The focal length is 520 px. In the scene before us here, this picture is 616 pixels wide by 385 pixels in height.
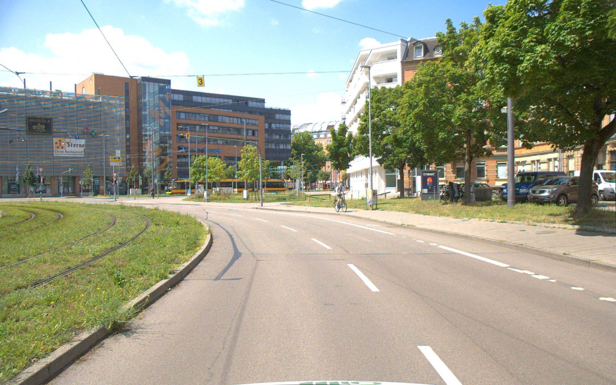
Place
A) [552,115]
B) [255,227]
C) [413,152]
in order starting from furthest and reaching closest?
[413,152], [255,227], [552,115]

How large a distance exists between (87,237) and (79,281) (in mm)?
8773

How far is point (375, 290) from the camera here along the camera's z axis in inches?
327

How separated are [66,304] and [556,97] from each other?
48.1 ft

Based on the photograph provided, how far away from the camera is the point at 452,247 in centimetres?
1472

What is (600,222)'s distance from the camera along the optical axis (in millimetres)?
16252

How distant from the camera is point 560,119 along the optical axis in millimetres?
17523

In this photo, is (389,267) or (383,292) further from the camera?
(389,267)

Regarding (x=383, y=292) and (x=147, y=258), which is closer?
(x=383, y=292)

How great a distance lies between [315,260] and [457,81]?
807 inches

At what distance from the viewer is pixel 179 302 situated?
7.35 metres

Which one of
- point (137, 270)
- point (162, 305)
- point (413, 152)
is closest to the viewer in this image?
point (162, 305)

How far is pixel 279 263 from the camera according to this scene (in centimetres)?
1129

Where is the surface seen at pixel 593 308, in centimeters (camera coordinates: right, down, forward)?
(383, 155, 708)

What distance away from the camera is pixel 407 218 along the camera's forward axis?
25515 mm

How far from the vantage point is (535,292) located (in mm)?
8188

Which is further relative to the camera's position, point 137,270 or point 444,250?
point 444,250

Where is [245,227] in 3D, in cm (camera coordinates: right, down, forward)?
(-289, 156, 2219)

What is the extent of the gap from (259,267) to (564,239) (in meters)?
8.88

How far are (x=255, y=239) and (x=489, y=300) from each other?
1047cm

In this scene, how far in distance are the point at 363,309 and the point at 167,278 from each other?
3.36m

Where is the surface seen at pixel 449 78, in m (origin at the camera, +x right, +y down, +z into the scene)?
(7.76, -5.99, 29.35)

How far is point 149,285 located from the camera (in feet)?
25.3
